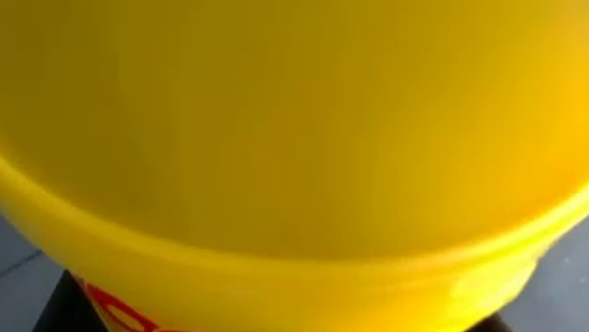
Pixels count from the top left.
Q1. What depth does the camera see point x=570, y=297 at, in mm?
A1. 298

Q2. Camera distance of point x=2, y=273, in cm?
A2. 26.4

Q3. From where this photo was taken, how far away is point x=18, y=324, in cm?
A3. 25.0

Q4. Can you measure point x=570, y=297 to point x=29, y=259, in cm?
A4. 26.6

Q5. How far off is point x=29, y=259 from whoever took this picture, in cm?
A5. 27.1

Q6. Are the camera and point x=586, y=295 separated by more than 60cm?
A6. nope

